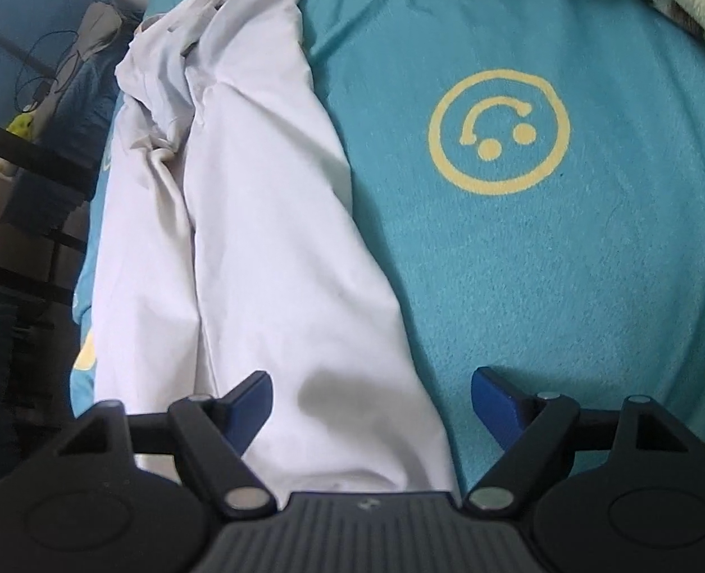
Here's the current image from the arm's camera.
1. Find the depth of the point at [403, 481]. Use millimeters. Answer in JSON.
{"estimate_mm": 147}
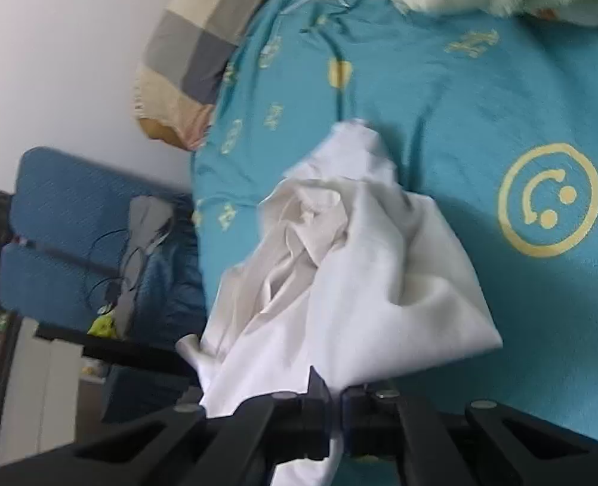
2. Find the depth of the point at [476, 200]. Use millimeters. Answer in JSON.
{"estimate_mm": 285}
